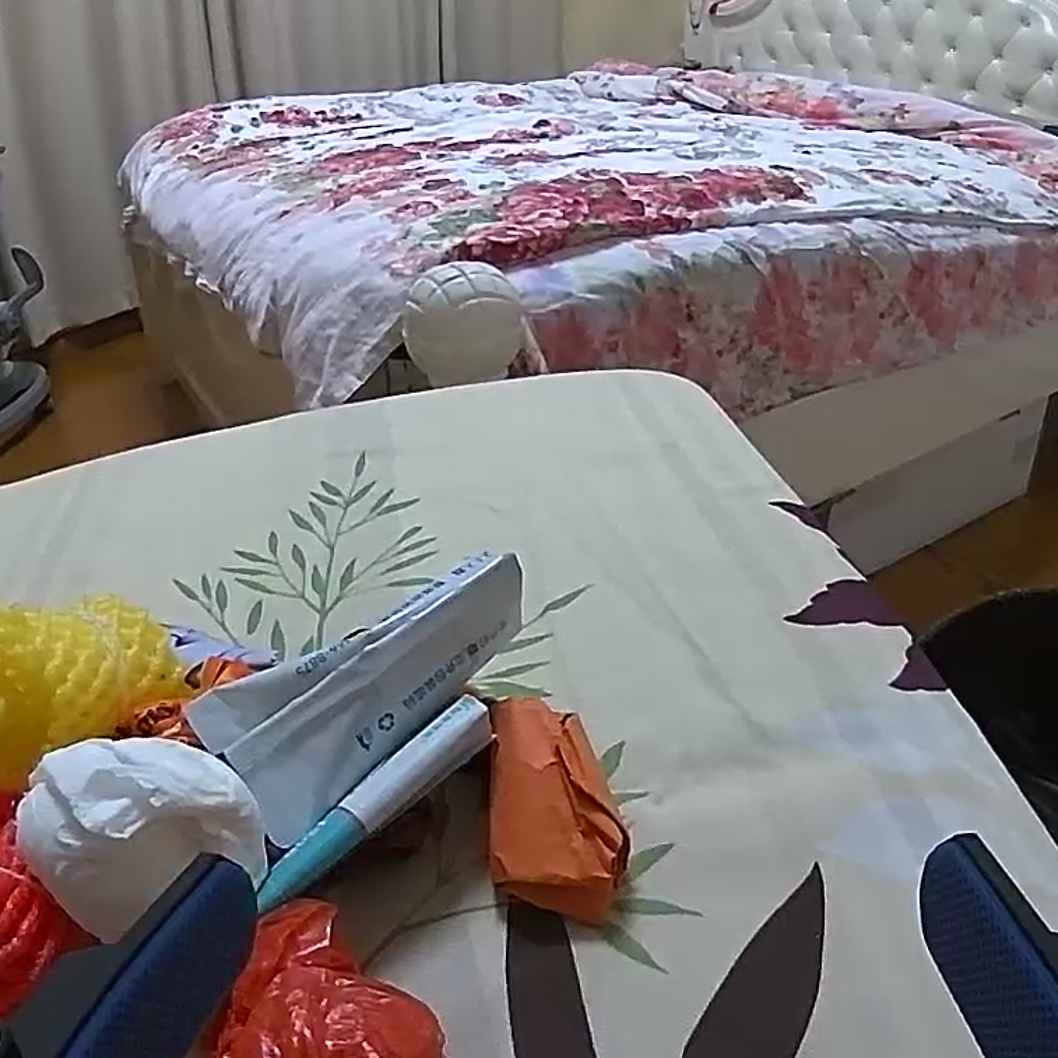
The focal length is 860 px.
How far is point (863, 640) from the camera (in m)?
0.289
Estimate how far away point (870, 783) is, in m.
0.240
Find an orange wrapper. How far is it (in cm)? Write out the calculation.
Location: (552, 807)
Edges: (556, 710), (559, 914)
Apparent size = √((559 − 556)² + (914 − 710)²) = 204 px
True size ≈ 5.2 cm
Distance from the camera = focal length × true size / apparent size = 860 × 5.2 / 204 = 21.9 cm
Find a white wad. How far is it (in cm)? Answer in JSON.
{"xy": [133, 821], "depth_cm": 15.2}
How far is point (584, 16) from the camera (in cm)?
279.7
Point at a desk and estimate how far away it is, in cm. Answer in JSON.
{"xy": [713, 576], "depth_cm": 31.5}
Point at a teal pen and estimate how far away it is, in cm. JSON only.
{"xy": [378, 800], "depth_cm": 19.3}
